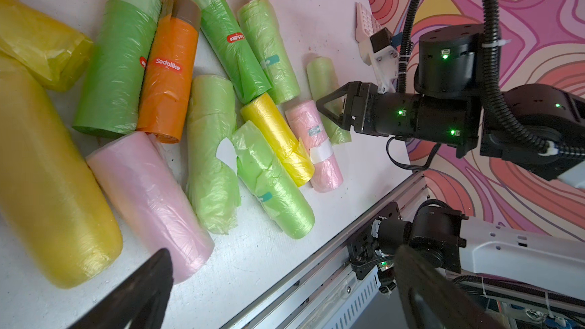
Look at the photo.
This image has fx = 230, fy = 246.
Q: Give the true size of the pink roll @ column 133, row 174 along its longest axis. (in cm)
A: 12.6
Q: In terms of distance to the camera, which is greater: the orange roll @ column 171, row 60 or the pink roll @ column 133, row 174?
A: orange roll
Q: How much distance separates the camera from the green roll @ column 108, row 105 (cm)?
A: 19.0
